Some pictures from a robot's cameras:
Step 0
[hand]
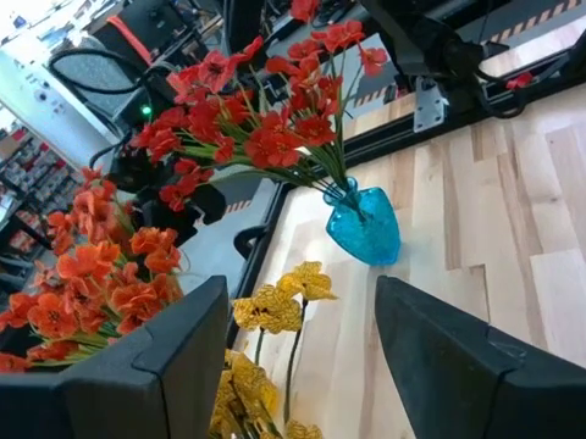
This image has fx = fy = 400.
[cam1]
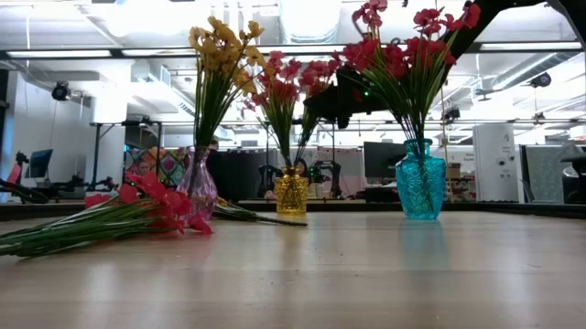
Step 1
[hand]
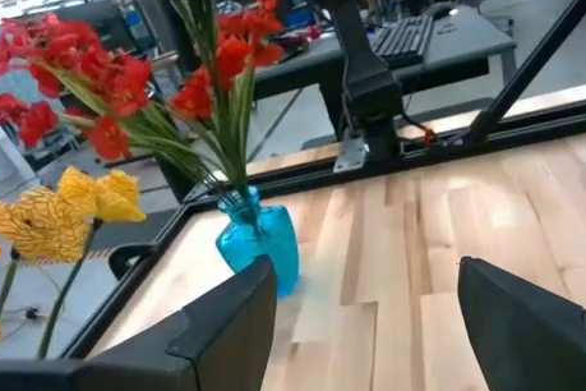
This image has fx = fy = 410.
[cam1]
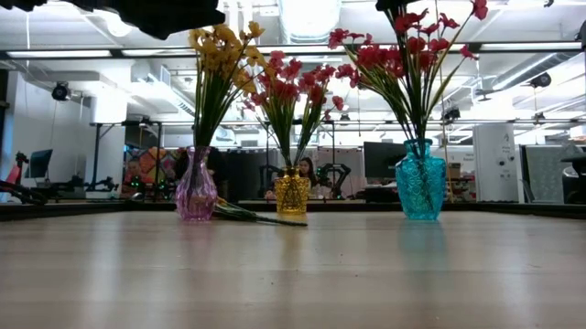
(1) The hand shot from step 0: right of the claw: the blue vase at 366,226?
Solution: Yes
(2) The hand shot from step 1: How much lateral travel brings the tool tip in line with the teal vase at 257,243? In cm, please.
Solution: Left: 9.2 cm
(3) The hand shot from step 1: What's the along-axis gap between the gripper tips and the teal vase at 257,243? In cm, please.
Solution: 31.1 cm
